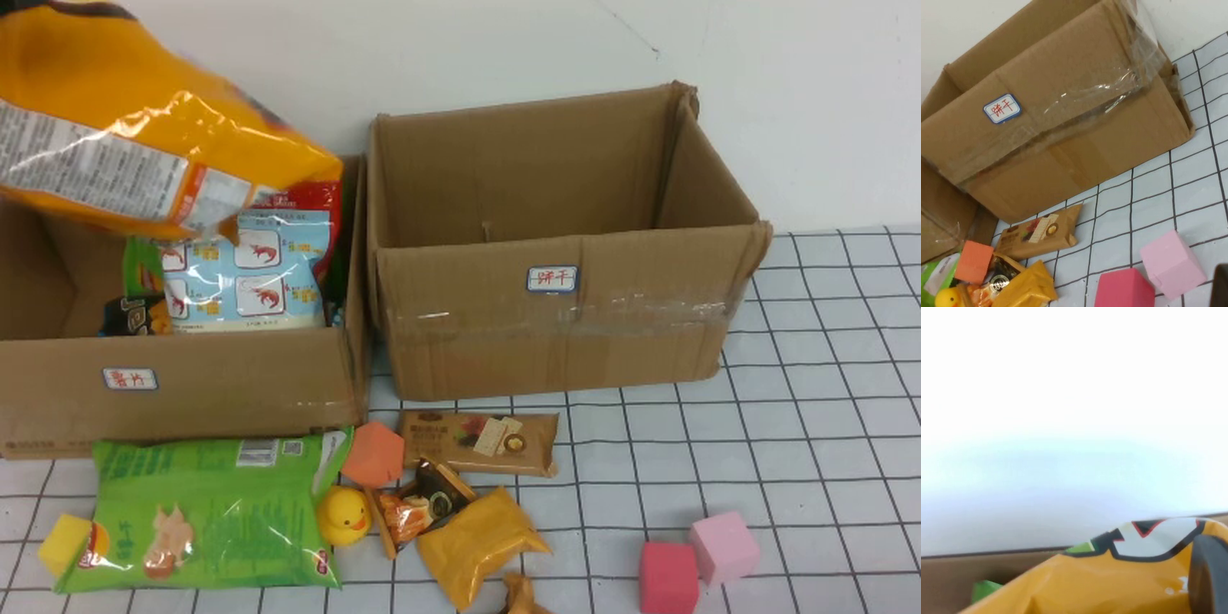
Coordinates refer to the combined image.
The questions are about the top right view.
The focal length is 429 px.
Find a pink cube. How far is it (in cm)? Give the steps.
Position in the image: (1171, 262)
Edges: (1149, 279), (1193, 253)
Apparent size = sqrt((1193 - 1149)^2 + (279 - 253)^2) = 51 px
Physical size ≈ 4.2 cm
Depth = focal length * physical size / apparent size = 429 * 4.2 / 51 = 35.3 cm
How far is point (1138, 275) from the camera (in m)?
0.360
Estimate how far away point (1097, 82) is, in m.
0.420
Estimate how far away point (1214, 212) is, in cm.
39.5
